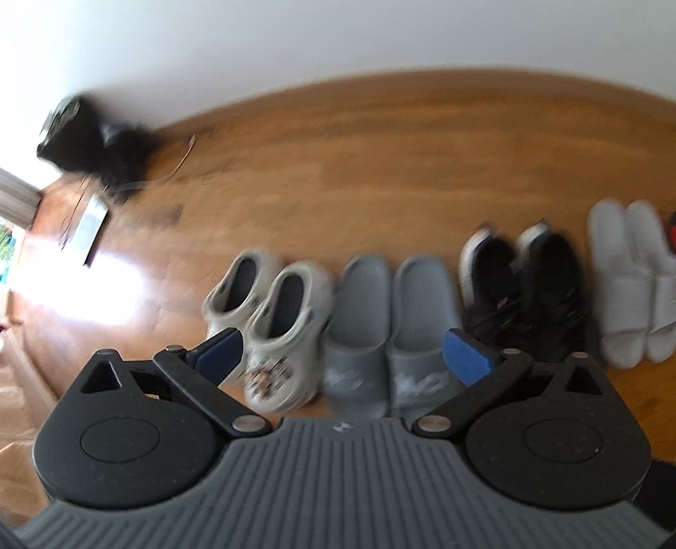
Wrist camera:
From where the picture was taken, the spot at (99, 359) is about 0.071 m away.
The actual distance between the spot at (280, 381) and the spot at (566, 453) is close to 0.446 m.
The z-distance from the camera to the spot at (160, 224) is 0.786 m.
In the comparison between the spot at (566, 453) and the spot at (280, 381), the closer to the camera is the spot at (566, 453).
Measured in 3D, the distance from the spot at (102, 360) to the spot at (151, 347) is 0.770 m.
